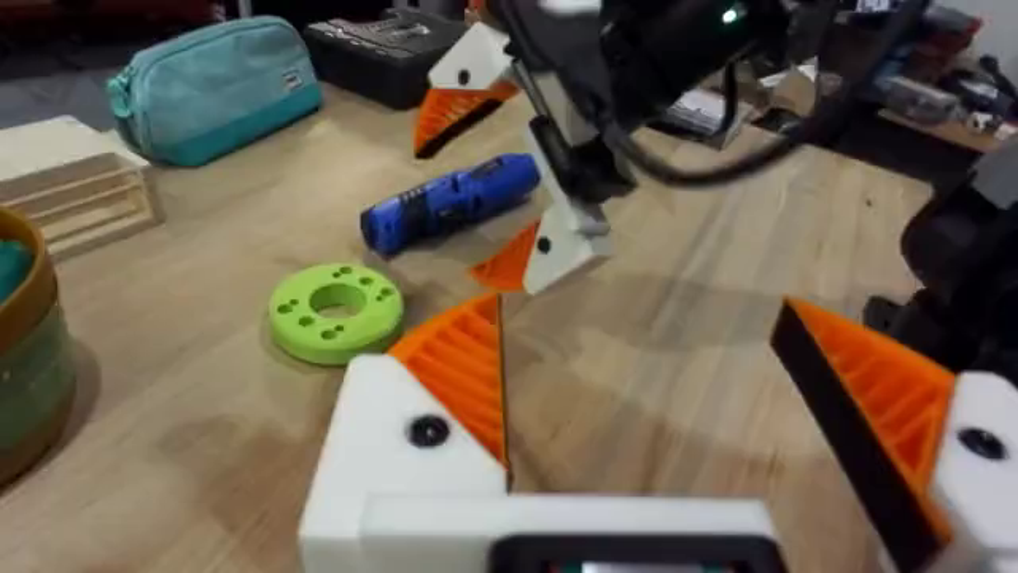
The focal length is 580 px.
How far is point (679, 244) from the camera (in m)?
0.569
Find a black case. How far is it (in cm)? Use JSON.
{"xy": [373, 56], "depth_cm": 69.0}
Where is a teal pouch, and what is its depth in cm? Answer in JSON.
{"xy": [217, 86], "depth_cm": 54.6}
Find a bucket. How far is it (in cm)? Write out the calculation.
Location: (37, 365)
Edge pixels: (37, 229), (37, 460)
Span in pixels = 460 - 229 = 231 px
Actual span ≈ 11.4 cm
Depth = focal length * actual span / span in pixels = 580 * 11.4 / 231 = 28.6 cm
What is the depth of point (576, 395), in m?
0.387
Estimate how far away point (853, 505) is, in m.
0.352
